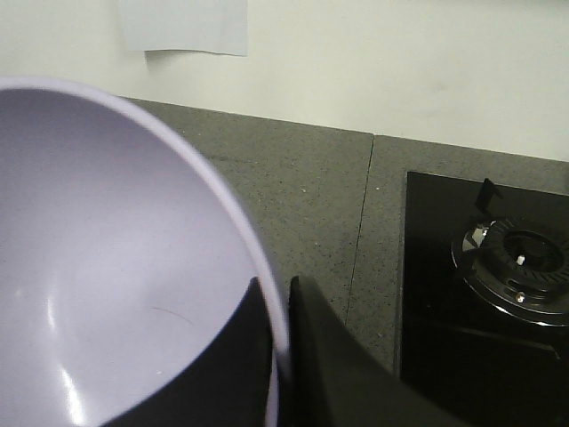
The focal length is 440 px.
Find how much deeper the spot at (143, 76) is than the spot at (356, 259) in this image. I need it in inches. Just the number.
9.5
Guess how far the spot at (481, 78) is from the lens. I need it in inches. Just the number.
27.0
Is it the case that the spot at (540, 163) lies farther from the camera than the spot at (466, 237)?
Yes.
Guess how far the spot at (171, 268) is from the lens. I need it in inches. Just the number.
6.0
How far into the scene is the spot at (354, 213), counting from the camera? I need it in inches. Just the number.
24.8
